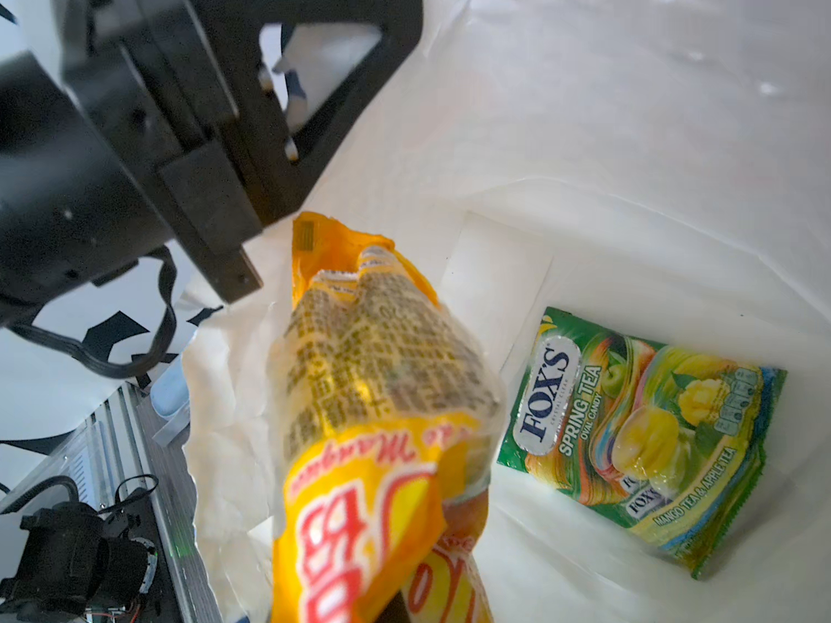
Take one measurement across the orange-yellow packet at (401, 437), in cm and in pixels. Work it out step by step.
Real span ~ 4.7 cm
Edge pixels: (275, 437), (499, 438)
Span in the image = sqrt((499 - 275)**2 + (438 - 437)**2) = 224 px
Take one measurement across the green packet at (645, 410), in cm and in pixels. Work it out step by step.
Real span ~ 12.7 cm
Edge pixels: (614, 521), (664, 344)
Span in the image = sqrt((664 - 614)**2 + (521 - 344)**2) = 184 px
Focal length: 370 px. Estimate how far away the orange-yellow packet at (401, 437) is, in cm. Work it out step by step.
Depth = focal length * real span / span in the image = 370 * 4.7 / 224 = 7.8 cm
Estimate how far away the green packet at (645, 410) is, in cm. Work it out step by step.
Depth = focal length * real span / span in the image = 370 * 12.7 / 184 = 25.5 cm
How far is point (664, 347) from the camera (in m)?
0.279
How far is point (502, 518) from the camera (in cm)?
31.4
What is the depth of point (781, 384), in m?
0.256
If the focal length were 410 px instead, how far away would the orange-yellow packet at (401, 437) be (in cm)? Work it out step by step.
Depth = focal length * real span / span in the image = 410 * 4.7 / 224 = 8.6 cm
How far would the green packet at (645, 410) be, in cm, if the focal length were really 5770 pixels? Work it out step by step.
Depth = focal length * real span / span in the image = 5770 * 12.7 / 184 = 398.3 cm
